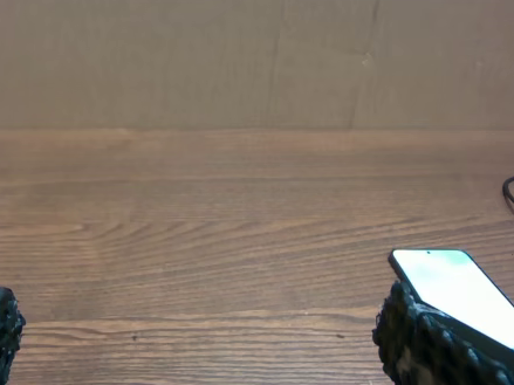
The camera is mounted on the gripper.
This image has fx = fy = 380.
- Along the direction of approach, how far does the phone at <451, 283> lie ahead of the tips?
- Close to 184 millimetres.
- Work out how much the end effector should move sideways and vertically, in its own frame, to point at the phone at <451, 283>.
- Go 216 millimetres to the right and 159 millimetres down.
